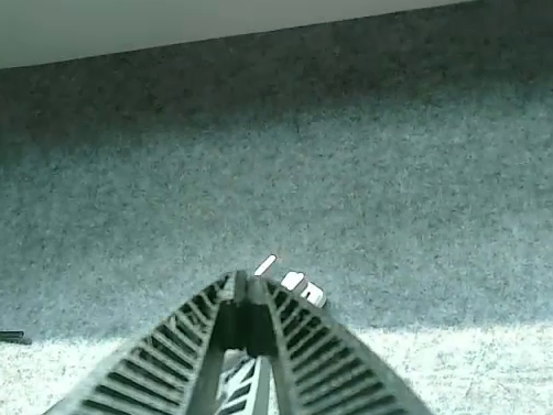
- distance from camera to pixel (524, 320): 32 cm
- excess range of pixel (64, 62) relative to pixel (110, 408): 42 cm
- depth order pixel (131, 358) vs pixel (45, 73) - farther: pixel (45, 73)
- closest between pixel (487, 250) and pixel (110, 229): pixel (487, 250)
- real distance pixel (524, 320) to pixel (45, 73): 48 cm
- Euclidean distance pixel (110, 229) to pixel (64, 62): 20 cm
